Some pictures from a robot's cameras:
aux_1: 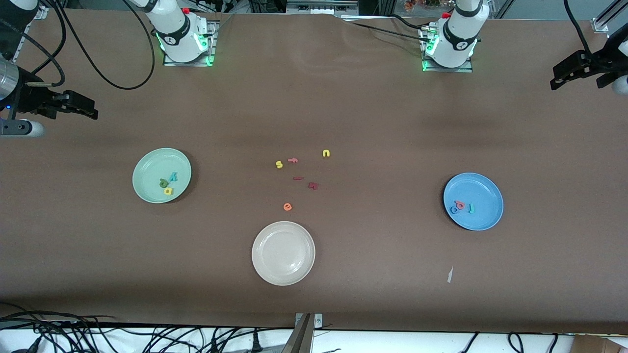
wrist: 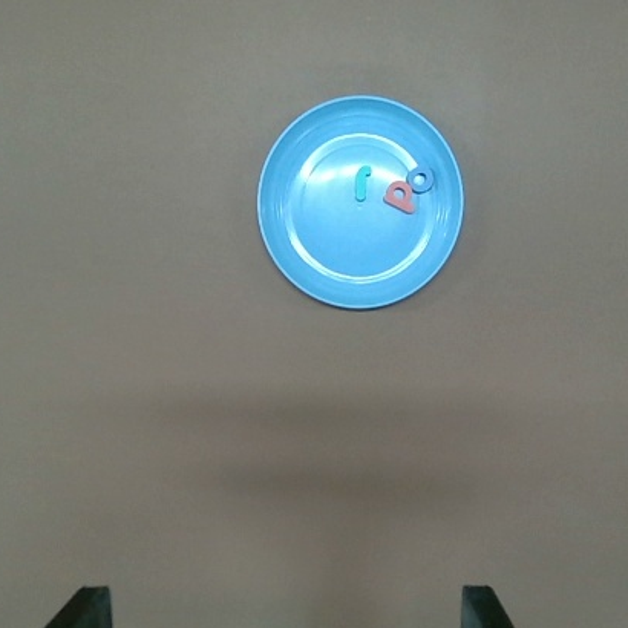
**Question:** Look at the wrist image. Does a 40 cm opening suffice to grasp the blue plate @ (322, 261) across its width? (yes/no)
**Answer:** yes

